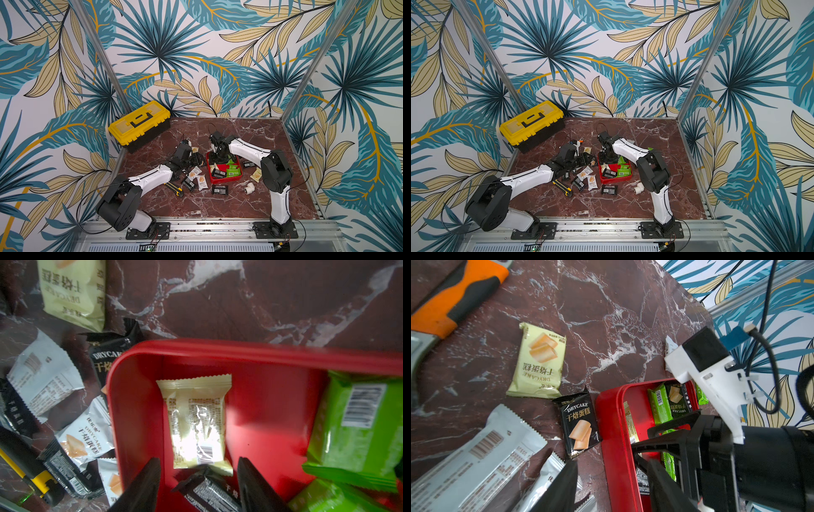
Depth reading at the spot at [210, 328]? Around 10 cm.
Depth reading at the black packet at [209, 491]? Around 13 cm.
Depth reading at the cream packet at [195, 421]? Around 11 cm.
Depth reading at the spot at [350, 334]? Around 9 cm.
Depth reading at the spot at [79, 448]? Around 15 cm.
Depth reading at the spot at [241, 362]? Around 10 cm.
If you measured straight from the spot at [79, 448] to the black packet at [209, 491] with a ruler, what would you get? Around 14 cm.
Report the depth value at the spot at [251, 482]. Around 7 cm.
